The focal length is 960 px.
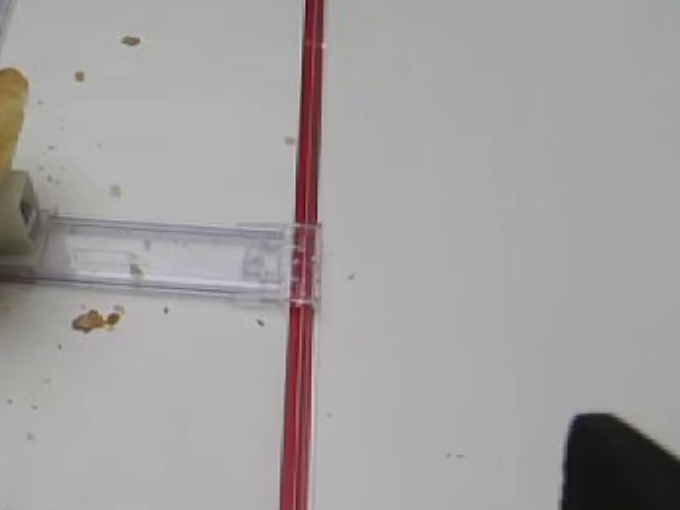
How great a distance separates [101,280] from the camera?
39.3 cm

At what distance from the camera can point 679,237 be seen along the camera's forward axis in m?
0.44

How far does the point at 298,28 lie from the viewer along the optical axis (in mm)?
492

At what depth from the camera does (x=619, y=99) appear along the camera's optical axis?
1.581 ft

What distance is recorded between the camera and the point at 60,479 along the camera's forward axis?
343 millimetres

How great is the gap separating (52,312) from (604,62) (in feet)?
0.98

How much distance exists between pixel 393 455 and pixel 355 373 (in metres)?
0.04

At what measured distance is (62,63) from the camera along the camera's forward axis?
463mm

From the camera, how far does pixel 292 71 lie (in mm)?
474

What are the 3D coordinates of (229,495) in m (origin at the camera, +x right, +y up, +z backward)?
(-0.040, -0.086, -0.347)

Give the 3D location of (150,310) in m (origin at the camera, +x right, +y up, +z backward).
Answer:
(-0.077, -0.023, -0.388)

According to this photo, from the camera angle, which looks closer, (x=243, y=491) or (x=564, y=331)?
(x=243, y=491)

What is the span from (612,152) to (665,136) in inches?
1.13

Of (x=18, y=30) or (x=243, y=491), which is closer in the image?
(x=243, y=491)

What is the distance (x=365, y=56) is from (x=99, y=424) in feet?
0.76

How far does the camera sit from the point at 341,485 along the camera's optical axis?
355 mm

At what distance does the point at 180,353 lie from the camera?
378mm

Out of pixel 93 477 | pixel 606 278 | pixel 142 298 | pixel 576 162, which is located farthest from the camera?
pixel 576 162

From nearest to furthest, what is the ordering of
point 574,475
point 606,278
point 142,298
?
1. point 574,475
2. point 142,298
3. point 606,278

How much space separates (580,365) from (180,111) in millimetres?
211

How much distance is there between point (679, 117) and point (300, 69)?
181 mm

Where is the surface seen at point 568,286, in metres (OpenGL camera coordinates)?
(0.094, -0.013, -0.416)

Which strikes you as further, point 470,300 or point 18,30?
point 18,30
